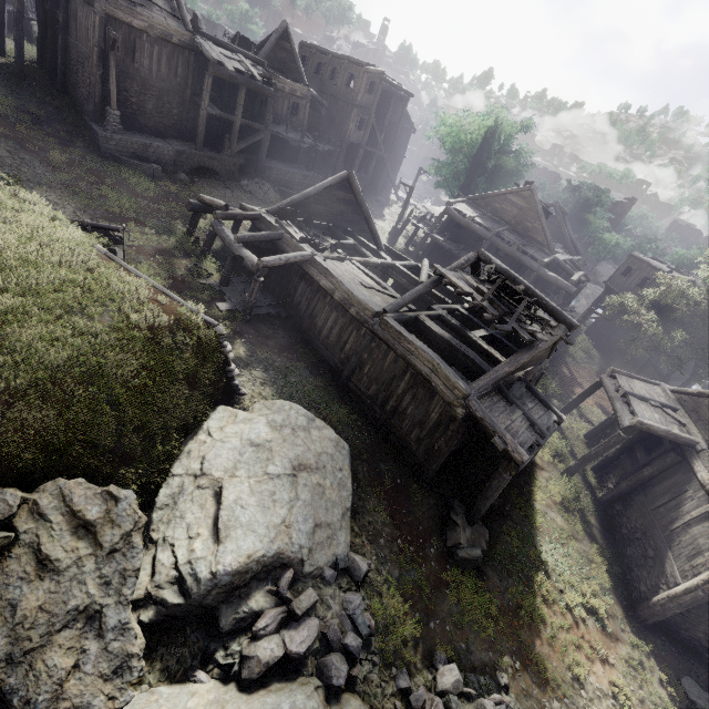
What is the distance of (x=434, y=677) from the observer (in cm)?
824

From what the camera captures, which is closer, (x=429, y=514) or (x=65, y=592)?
(x=65, y=592)

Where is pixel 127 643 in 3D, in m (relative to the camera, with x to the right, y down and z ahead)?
(-3.62, 4.61, 5.66)

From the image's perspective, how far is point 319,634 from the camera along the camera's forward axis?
7645 millimetres

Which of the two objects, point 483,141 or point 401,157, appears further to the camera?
point 401,157

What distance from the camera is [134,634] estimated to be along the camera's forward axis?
5758 millimetres

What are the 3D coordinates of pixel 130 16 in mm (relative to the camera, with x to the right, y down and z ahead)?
(-12182, -18378, 19250)

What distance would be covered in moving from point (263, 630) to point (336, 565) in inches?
92.0

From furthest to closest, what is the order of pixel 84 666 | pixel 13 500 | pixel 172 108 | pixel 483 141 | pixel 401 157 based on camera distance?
pixel 401 157 → pixel 483 141 → pixel 172 108 → pixel 13 500 → pixel 84 666

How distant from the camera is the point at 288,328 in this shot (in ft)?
54.0

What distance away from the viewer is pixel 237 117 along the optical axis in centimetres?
2391

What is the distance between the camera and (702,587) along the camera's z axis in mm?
10844

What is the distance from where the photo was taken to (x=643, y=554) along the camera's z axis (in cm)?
1329

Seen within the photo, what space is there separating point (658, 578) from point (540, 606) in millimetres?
4927

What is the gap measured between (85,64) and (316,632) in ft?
96.4

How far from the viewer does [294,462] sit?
9.76 m

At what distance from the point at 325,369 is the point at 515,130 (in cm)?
3601

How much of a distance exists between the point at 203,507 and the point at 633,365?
35952 millimetres

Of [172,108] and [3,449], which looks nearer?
[3,449]

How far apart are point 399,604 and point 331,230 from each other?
731 inches

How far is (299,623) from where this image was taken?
24.7ft

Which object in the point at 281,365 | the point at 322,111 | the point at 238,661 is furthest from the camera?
the point at 322,111

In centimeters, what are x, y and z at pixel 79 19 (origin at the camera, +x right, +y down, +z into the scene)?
(-1516, -1845, 1952)
